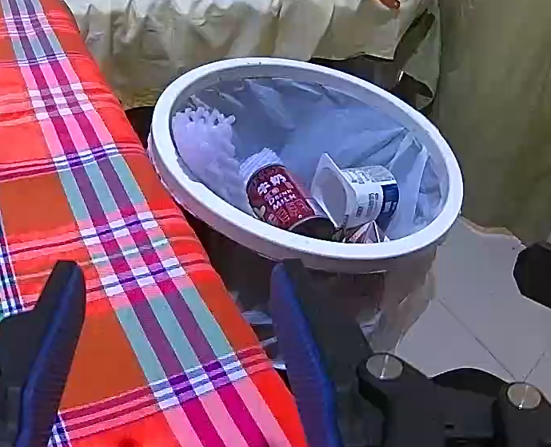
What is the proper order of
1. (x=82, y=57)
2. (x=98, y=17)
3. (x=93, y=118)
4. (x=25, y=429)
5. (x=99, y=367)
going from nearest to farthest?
(x=25, y=429) < (x=99, y=367) < (x=93, y=118) < (x=82, y=57) < (x=98, y=17)

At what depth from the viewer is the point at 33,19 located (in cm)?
41.3

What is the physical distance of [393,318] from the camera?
34.8cm

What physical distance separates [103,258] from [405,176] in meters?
0.278

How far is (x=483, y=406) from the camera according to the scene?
0.270ft

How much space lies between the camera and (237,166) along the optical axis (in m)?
0.467

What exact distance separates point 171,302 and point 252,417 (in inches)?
2.76

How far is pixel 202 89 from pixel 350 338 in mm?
342

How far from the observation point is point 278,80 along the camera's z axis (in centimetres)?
44.7

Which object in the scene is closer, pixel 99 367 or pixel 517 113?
pixel 99 367

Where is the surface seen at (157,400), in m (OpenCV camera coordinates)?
(-0.048, 0.078, 0.200)

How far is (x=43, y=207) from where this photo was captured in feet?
0.841

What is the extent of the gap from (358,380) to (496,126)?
108.5cm

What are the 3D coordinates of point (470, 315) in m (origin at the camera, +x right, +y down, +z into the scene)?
(0.415, 0.203, 0.975)

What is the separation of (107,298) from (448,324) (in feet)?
2.823

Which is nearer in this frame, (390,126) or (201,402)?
(201,402)

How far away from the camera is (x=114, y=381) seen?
199 mm

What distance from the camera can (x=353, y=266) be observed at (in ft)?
0.935

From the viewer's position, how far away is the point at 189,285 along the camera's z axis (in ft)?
0.810

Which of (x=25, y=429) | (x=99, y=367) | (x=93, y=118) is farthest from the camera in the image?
(x=93, y=118)

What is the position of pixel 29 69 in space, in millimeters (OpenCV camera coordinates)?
(-197, -122, 348)

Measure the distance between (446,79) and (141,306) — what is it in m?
1.064

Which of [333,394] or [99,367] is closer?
[333,394]
